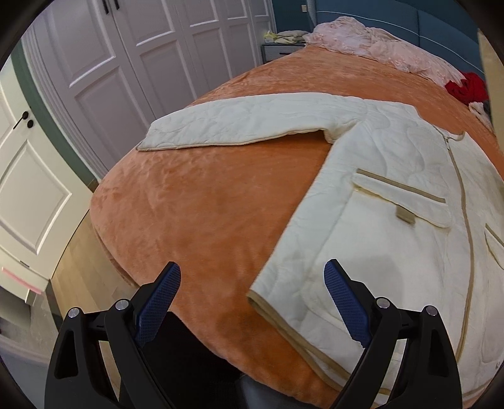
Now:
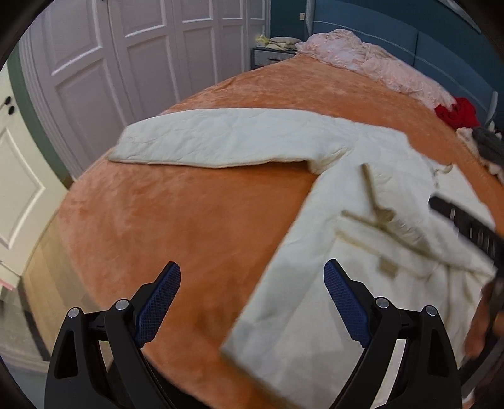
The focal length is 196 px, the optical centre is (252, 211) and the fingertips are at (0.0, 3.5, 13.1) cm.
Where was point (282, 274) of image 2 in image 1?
[305, 221]
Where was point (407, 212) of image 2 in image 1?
[420, 170]
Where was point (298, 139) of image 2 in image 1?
[311, 114]
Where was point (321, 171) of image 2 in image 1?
[335, 140]
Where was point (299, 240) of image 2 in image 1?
[320, 193]
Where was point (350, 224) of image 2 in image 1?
[365, 179]
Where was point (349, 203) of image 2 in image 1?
[363, 162]
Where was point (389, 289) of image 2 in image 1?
[409, 236]
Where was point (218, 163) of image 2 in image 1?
[241, 140]
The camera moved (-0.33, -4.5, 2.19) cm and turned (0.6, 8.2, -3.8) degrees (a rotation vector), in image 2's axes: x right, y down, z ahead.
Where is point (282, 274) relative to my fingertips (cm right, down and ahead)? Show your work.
Match in image 1: (305, 221)
Lens distortion: small
Without the rotation = (305, 221) rotated by (-0.6, -8.2, 3.8) degrees = (275, 225)
Parallax in y = 225 - 274 = -49 px
Pixels from centre = 225 - 211 = 14 px
Depth = (focal length * move down - pixels from centre * move ahead) / parallax = (196 * (-4.5) - 14 * 2.19) / (-49) = (-882 - 30.66) / (-49) = -912.66 / (-49) = 18.6 cm
Right of the camera ≈ 2.9 cm
Down from the camera ≈ 6.2 cm
Offset = (right, down, depth) - fingertips = (2.9, 6.2, 18.6) - (0.0, 3.5, 13.1) = (2.9, 2.7, 5.5) cm
Between the fingers? no
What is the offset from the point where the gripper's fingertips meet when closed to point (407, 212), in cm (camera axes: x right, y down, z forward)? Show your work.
Match in image 1: (420, 170)
Lens distortion: too large to triangulate
Estimated depth ≈ 22.9 cm
Right of the camera ≈ 23.5 cm
Down from the camera ≈ 0.2 cm
Offset = (right, down, depth) - fingertips = (23.5, 0.2, 22.9) - (0.0, 3.5, 13.1) = (23.5, -3.3, 9.8) cm
Between the fingers? no
